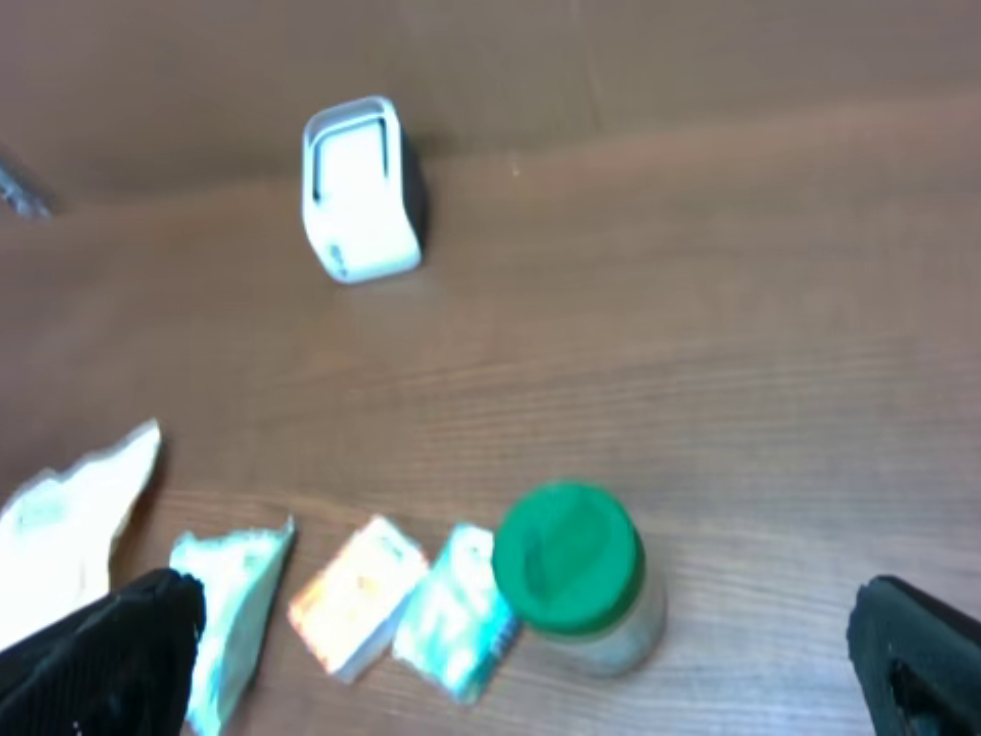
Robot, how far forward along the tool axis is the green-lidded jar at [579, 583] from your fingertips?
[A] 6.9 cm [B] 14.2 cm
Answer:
B
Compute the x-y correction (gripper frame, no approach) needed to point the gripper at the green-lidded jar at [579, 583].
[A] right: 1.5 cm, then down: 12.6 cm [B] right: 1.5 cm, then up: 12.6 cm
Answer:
A
